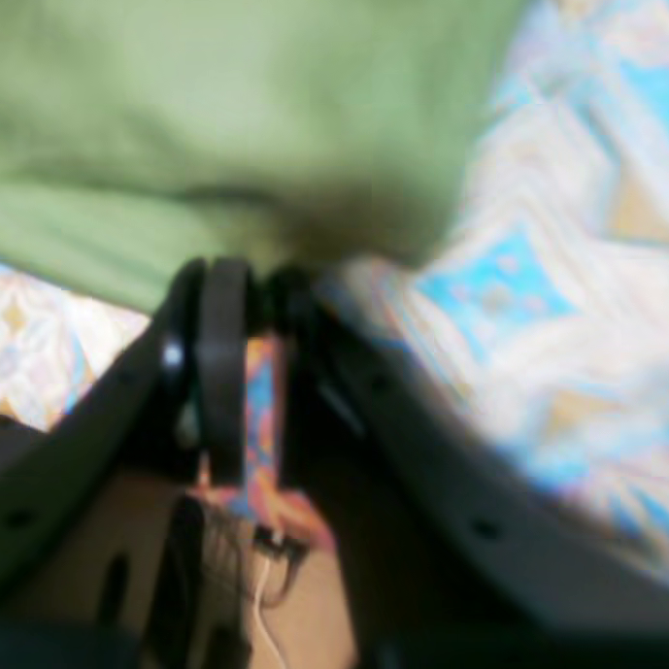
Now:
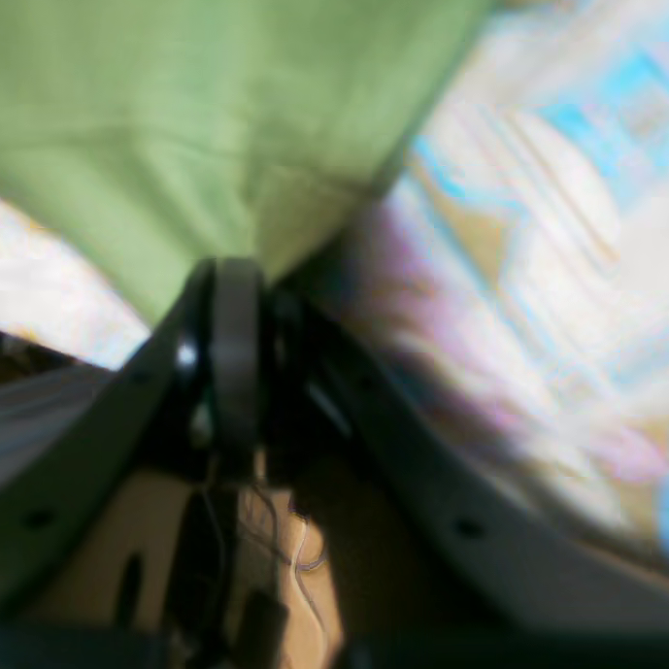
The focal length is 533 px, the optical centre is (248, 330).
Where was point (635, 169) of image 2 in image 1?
[485, 316]
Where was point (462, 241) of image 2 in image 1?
hidden
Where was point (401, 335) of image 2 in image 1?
hidden
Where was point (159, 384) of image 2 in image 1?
on the gripper
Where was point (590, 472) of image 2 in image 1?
hidden
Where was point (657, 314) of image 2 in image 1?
[505, 427]
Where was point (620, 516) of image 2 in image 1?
hidden
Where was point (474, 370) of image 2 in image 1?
hidden
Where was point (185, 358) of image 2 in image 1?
on the gripper
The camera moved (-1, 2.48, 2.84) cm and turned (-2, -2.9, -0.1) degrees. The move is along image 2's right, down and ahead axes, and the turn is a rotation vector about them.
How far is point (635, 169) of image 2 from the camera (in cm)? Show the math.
Match in image 1: (485, 316)
Lens distortion: small
Without the rotation = (485, 316) rotated by (2, 2.9, 0.1) degrees = (519, 297)
Parallax in y = 297 − 169 = 128 px
Pixels from centre = 297 − 330 = -33 px
Depth = (focal length × move down − pixels from centre × move ahead) ÷ parallax = (533 × 2.48 − (-33) × 2.84) ÷ 128 = (1321.84 − (-93.72)) ÷ 128 = 1415.56 ÷ 128 = 11.1 cm
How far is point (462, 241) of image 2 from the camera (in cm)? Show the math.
Match in image 1: hidden, so can't triangulate
Estimated depth ≈ 12.7 cm
